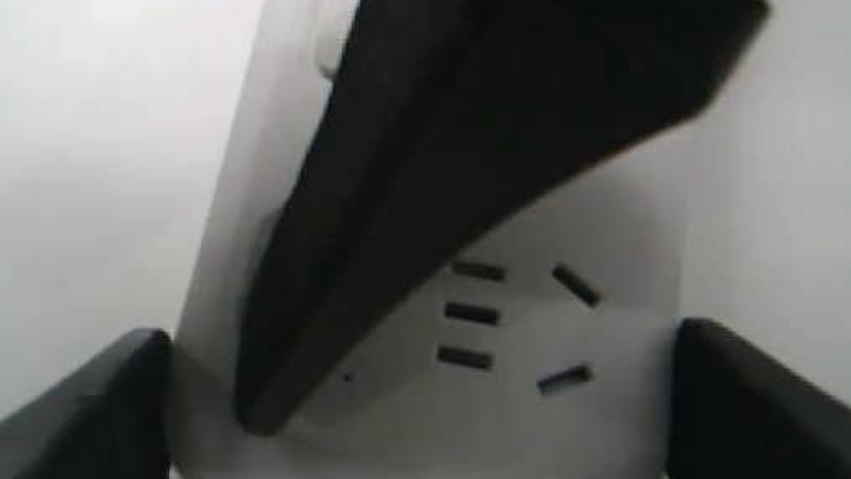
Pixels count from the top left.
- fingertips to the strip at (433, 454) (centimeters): 1.1
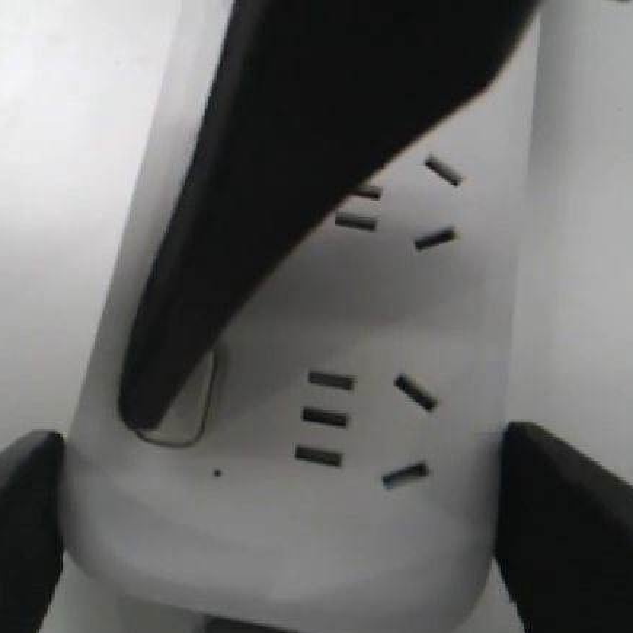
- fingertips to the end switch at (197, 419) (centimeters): 2.2
